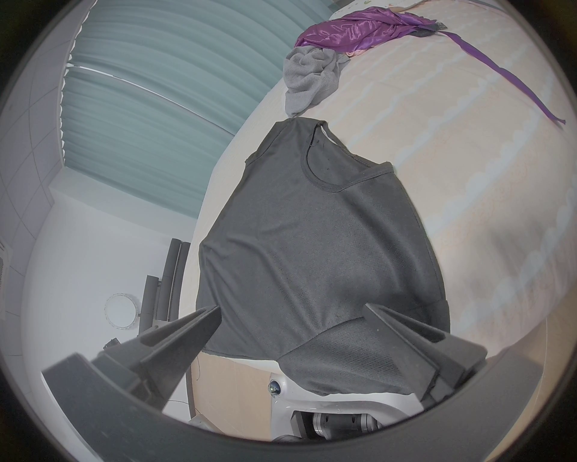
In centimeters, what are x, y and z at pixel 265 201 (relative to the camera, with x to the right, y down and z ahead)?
(-4.6, -6.1, 30.9)

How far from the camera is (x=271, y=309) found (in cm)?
19.8

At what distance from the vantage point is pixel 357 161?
16.9 cm

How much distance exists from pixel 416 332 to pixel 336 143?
0.771 ft

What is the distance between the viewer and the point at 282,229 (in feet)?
0.789

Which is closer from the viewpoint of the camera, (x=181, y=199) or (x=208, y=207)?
(x=208, y=207)

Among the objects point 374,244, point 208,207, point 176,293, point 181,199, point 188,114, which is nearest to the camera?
point 374,244

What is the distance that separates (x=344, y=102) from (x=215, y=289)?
0.504m

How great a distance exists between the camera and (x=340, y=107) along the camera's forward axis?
0.762 feet

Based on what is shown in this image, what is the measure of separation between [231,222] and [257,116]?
2.289 feet

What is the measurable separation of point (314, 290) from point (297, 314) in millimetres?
36

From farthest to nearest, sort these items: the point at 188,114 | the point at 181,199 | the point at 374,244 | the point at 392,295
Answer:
the point at 181,199, the point at 188,114, the point at 374,244, the point at 392,295

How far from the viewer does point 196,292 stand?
1.715ft

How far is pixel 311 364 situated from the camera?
12.6 centimetres

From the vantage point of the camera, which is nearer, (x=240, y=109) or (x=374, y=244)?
(x=374, y=244)

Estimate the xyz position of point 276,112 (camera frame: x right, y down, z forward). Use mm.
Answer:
(-46, -455, 502)

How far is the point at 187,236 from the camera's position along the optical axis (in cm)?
225.2

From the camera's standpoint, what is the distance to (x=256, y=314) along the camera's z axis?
0.218 metres

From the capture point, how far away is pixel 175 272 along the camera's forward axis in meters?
1.894

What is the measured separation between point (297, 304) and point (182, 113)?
1905 mm

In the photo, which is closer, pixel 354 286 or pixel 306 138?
pixel 354 286

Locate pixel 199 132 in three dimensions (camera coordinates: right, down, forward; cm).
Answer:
(-94.2, -105.6, 134.3)

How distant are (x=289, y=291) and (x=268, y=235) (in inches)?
4.24
